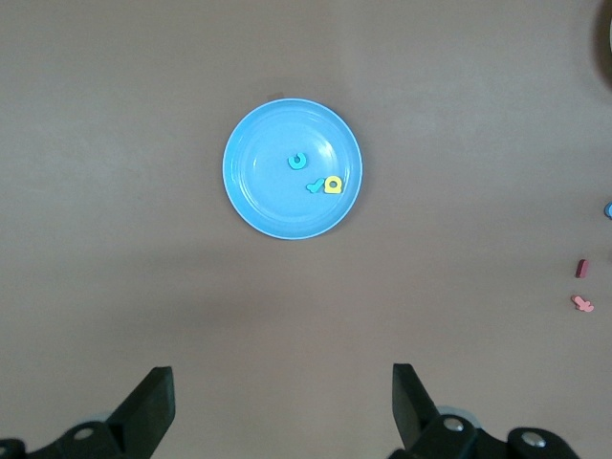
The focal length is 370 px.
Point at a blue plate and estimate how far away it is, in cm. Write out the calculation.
Location: (262, 195)
Endpoints: (292, 98), (292, 239)
Size in pixels = 239 − 98 = 141 px
Physical size ≈ 19.8 cm
Distance = focal length × physical size ÷ size in pixels = 370 × 19.8 ÷ 141 = 52.0 cm
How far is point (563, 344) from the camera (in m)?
0.581
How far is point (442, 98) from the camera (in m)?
0.526
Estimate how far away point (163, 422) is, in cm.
13.8
